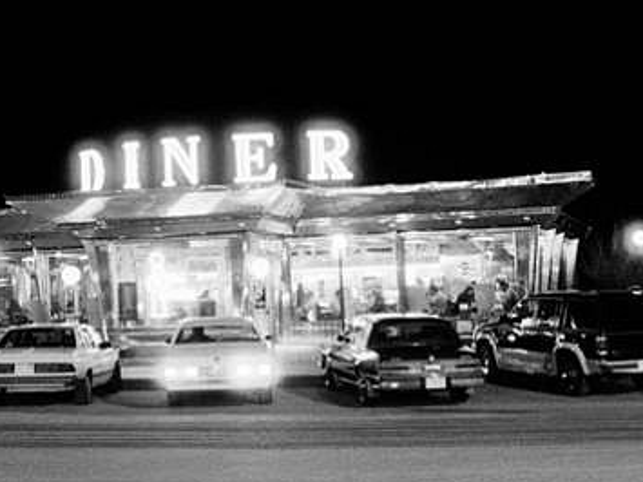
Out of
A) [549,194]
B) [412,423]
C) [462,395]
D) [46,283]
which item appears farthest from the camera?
[46,283]

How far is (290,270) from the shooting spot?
121ft

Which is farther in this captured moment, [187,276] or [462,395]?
[187,276]

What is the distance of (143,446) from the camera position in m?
14.2

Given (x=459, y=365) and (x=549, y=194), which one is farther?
(x=549, y=194)

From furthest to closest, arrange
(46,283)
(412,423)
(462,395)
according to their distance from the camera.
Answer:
1. (46,283)
2. (462,395)
3. (412,423)

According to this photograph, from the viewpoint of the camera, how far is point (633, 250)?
43.8 metres

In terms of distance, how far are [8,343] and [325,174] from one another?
56.0 feet

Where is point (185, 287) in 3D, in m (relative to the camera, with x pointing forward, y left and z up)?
(37.65, 4.50, -1.53)

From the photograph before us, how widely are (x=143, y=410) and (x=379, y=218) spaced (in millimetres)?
15984

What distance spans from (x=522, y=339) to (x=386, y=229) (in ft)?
41.2

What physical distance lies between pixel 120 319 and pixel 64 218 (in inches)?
152

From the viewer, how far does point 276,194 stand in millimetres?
33117

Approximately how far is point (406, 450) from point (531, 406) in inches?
244

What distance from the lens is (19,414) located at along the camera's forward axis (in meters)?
19.1

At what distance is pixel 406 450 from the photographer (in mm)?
13690

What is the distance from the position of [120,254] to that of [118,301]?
1.56 meters

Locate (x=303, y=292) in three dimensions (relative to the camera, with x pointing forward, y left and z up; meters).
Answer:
(36.93, 0.59, -1.67)

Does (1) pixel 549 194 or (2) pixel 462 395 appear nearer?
(2) pixel 462 395

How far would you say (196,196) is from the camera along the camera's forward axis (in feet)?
113

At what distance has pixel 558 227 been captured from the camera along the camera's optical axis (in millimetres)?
35069

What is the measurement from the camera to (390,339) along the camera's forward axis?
20196 mm

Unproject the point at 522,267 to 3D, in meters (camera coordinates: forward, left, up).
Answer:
(34.69, -6.05, -0.79)
